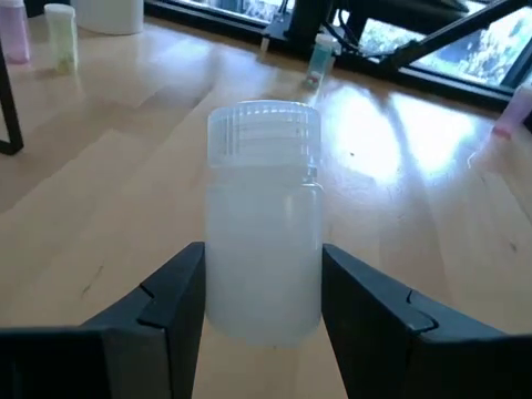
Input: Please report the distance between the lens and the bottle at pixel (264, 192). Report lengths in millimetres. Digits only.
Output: 87
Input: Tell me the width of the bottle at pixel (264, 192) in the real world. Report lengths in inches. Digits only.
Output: 1.2
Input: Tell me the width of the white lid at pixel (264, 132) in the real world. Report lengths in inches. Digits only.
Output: 0.6
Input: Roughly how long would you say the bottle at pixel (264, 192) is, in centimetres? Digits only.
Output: 6.0
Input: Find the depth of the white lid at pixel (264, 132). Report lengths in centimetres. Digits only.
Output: 8.8
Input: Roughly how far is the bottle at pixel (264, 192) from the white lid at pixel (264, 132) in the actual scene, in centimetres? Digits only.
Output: 1.5
